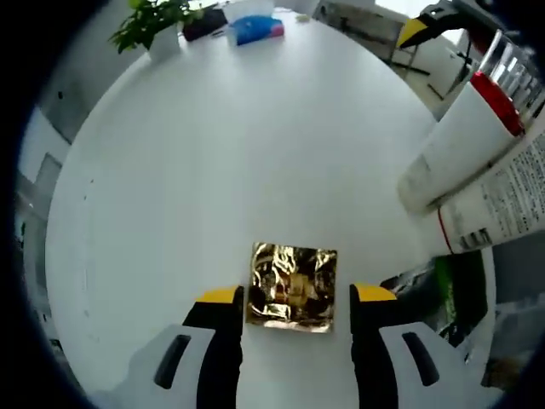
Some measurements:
**Question:** Say the depth of the spot at pixel [294, 66]. Use inches. Tell me briefly.
**Answer:** About 8.8 in.

**Question:** What's the distance to the spot at pixel [399, 289] from the camera position in inches? Tell me briefly.
**Answer:** Close to 4.6 in.

**Question:** dist the spot at pixel [264, 349] to the spot at pixel [251, 148] in inches? Tell me briefly.
**Answer:** Around 6.9 in.

**Question:** Is the spot at pixel [196, 164] located more distant from the camera compared to the spot at pixel [220, 106]?
**Answer:** nope

